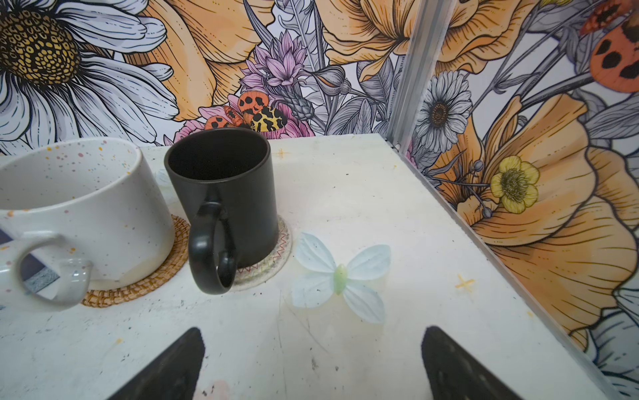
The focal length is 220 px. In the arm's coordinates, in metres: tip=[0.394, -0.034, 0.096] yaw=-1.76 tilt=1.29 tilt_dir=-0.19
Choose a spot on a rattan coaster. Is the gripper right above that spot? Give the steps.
Rattan coaster: pixel (137, 288)
Spot straight below the gripper: (307, 393)
Gap right in the picture ~ -0.153 m
Gap up in the picture ~ 0.070 m
Picture right, in the arm's axes = (cos(yaw), sin(yaw)) = (cos(-1.76), sin(-1.76)) = (-0.188, -0.982)
Picture up, in the arm's axes = (-sin(yaw), cos(yaw)) = (0.982, -0.188)
Move = gap right * picture right + gap up * picture up = -0.153 * (-0.188, -0.982) + 0.070 * (0.982, -0.188) = (0.098, 0.137) m
Goal = tip + move = (0.394, -0.034) + (0.098, 0.137) = (0.492, 0.103) m
Distance to move = sqrt(0.098**2 + 0.137**2) = 0.168 m
Lined up (within 0.02 m)? 0.168 >= 0.02, so no
